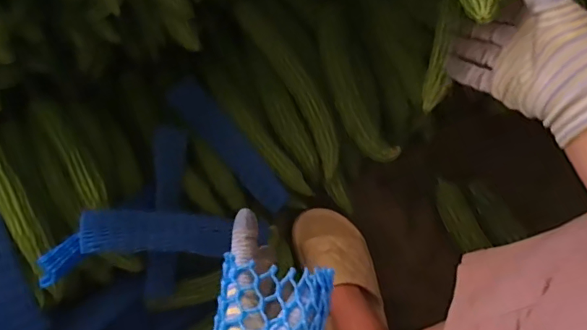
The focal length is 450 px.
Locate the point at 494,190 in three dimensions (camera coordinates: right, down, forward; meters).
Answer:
(0.293, 0.037, 0.721)

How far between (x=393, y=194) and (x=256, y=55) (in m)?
0.297

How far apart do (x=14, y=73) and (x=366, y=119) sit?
0.476 metres

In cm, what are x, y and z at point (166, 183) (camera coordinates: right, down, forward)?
(-17.9, 2.6, 62.0)

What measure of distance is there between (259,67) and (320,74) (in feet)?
0.304

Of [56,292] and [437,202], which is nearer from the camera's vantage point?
[56,292]

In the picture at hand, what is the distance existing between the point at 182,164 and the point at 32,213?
21.6cm

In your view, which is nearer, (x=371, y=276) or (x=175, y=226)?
(x=175, y=226)

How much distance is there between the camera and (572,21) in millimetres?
348

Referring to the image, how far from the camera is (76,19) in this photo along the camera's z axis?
0.562 meters

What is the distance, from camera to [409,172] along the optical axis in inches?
28.50

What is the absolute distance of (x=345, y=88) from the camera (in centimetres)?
64.8

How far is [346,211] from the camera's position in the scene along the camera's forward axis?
2.272ft

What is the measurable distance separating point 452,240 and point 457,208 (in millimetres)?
47

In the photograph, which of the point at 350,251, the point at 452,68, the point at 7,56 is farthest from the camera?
the point at 350,251

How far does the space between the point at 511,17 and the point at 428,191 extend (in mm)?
337

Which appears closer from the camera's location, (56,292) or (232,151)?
(56,292)

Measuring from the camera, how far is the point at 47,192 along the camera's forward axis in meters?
0.549

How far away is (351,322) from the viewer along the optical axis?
0.587 metres

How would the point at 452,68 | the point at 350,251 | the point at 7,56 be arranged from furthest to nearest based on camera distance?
1. the point at 350,251
2. the point at 7,56
3. the point at 452,68

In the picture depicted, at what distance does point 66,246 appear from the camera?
1.536 ft

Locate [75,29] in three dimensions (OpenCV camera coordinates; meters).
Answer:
(-0.288, -0.180, 0.562)

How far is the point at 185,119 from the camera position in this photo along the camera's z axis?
66.5cm
